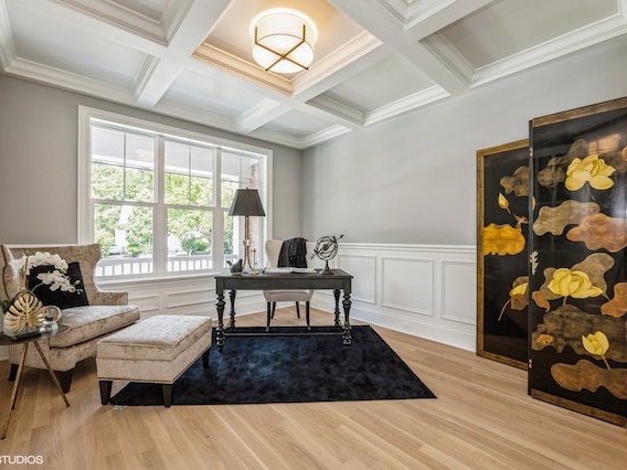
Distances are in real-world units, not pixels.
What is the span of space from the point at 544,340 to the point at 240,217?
3.69 m

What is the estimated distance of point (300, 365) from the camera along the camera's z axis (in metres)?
2.64

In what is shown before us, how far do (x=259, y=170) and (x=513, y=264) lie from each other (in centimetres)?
356

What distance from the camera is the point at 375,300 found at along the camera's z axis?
3.94 m

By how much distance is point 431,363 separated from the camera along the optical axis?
2.75 m

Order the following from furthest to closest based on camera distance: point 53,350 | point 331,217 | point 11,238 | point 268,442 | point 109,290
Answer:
point 331,217, point 109,290, point 11,238, point 53,350, point 268,442

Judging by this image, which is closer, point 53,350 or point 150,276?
point 53,350

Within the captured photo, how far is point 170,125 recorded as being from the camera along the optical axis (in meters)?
3.68

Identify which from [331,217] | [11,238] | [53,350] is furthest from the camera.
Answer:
[331,217]

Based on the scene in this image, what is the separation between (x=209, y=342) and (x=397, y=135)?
3.16m

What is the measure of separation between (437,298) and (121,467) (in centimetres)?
301

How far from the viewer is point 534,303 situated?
2.24m

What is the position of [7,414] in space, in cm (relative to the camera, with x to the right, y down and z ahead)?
(-181, 106, 171)

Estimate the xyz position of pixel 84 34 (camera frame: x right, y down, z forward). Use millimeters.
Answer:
(-1841, -1608, 2349)

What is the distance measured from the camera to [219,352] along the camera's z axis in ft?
9.49

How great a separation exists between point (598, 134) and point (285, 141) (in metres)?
3.64

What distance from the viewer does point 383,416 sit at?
1.93 metres

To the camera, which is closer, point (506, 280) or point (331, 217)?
point (506, 280)

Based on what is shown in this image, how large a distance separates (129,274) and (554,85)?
4.64 m

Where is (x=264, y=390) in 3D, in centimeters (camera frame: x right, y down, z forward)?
(-37, 115, 222)

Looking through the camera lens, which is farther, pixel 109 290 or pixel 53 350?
pixel 109 290

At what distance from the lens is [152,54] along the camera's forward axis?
2.46 meters

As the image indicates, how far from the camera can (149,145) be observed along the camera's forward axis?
3627mm
